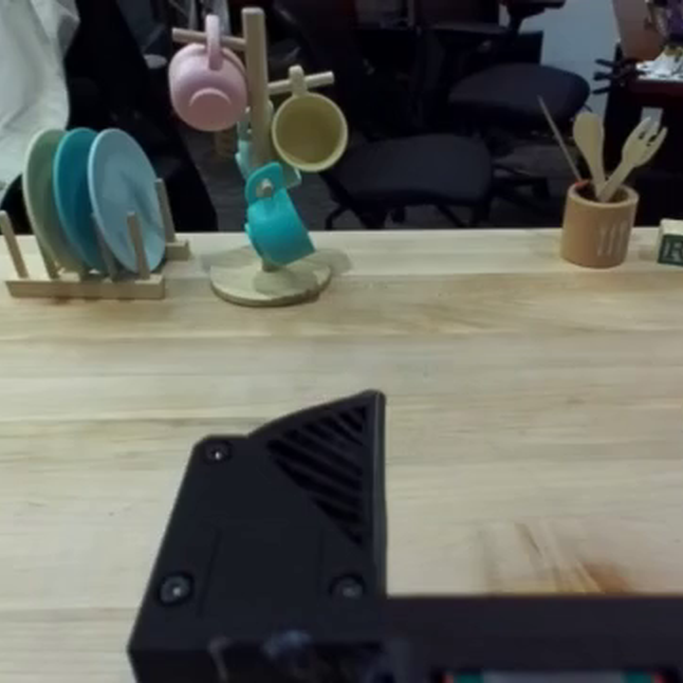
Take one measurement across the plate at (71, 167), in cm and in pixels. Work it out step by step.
True size ≈ 9.8 cm
Edges: (72, 130), (82, 260)
Apparent size = √((82 − 72)² + (260 − 130)²) = 130 px
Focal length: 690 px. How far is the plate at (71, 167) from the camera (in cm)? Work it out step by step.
Depth = focal length × true size ÷ apparent size = 690 × 9.8 ÷ 130 = 52.0 cm
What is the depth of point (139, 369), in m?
0.491
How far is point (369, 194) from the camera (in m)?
1.863
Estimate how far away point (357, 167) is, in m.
1.973
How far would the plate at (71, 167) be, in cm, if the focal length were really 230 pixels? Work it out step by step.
Depth = focal length × true size ÷ apparent size = 230 × 9.8 ÷ 130 = 17.3 cm
